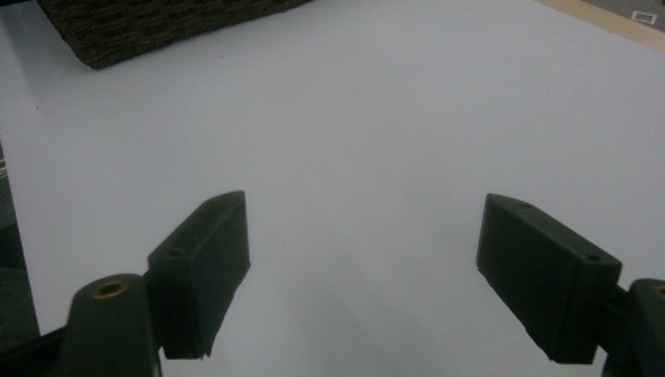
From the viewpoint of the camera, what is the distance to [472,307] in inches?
6.64

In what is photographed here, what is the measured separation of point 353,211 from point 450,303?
2.86 inches

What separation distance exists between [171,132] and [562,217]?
0.859 feet

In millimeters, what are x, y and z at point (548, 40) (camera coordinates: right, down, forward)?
(206, -141, 322)

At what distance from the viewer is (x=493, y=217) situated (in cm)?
9.3

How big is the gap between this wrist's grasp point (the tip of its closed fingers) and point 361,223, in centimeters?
8.8

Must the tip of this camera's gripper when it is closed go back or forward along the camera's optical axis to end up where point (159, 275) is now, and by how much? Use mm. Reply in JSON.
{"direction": "back", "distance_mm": 46}

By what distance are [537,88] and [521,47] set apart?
0.205 ft

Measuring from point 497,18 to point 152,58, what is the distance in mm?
338

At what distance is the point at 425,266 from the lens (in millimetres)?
182

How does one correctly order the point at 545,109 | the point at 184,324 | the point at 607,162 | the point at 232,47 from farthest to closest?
the point at 232,47, the point at 545,109, the point at 607,162, the point at 184,324

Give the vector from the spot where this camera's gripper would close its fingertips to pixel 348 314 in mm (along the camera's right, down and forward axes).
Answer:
(0, 55, 55)

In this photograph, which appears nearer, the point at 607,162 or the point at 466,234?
the point at 466,234

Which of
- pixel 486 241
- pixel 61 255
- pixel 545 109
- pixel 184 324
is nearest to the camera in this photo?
pixel 184 324

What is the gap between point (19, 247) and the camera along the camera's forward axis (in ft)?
0.674

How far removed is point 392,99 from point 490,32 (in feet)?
0.487

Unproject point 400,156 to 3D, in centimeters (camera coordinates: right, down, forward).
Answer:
(4.7, -2.2, 23.1)

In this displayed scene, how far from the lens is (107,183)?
8.55 inches

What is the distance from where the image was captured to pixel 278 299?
0.565 ft

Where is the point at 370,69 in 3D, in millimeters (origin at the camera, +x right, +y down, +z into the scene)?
(33, -102, 292)

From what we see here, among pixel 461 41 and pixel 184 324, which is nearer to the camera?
pixel 184 324

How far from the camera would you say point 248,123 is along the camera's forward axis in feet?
0.825

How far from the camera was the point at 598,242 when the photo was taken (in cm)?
18.9

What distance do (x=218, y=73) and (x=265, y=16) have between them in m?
0.102

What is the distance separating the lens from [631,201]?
0.206 metres

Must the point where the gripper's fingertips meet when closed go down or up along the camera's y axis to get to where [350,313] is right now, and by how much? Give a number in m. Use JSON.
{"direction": "down", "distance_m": 0.055}

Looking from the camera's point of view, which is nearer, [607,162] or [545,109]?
[607,162]
